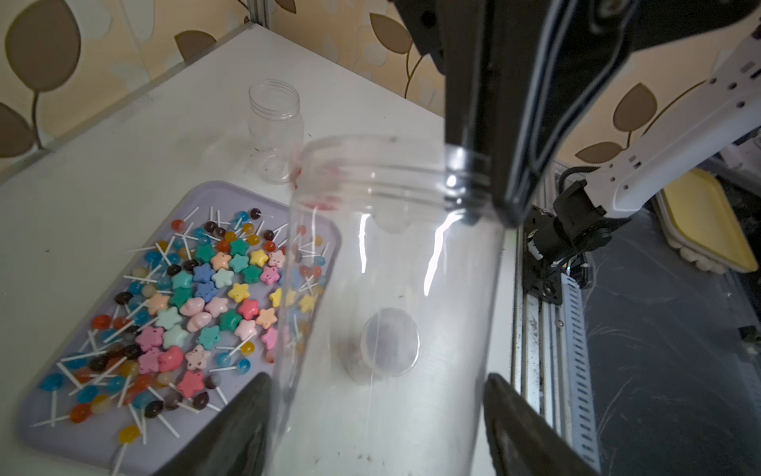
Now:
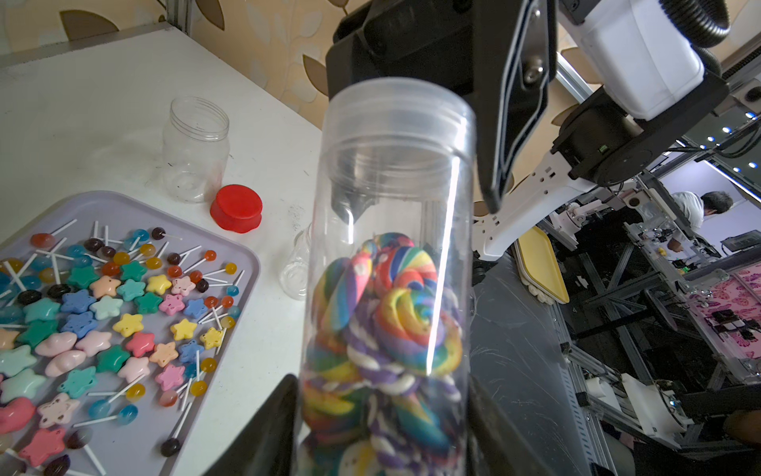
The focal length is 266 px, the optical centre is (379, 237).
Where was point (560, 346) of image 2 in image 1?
[739, 331]
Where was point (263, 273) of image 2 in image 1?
[344, 243]
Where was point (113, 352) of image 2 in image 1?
[229, 315]
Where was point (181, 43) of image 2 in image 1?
[262, 37]
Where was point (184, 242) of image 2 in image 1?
[276, 220]
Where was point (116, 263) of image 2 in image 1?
[227, 241]
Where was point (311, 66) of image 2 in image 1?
[379, 23]
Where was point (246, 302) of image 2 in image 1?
[331, 272]
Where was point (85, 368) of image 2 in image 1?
[212, 326]
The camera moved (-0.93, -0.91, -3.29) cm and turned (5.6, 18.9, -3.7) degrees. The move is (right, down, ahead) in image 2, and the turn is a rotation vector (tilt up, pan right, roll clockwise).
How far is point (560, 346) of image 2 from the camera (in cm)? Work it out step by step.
In image 1: (739, 331)
Lens distortion: small
With the camera's turn undone = (739, 331) rotated by (-5.6, -18.9, 3.7) degrees = (565, 345)
Parallax in x = 565 − 560 = 5 px, too small to triangulate
Estimated depth ≈ 76.0 cm
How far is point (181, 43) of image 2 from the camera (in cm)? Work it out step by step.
In image 1: (262, 37)
Lens distortion: small, but non-square pixels can throw off triangulation
Estimated depth ≈ 57.1 cm
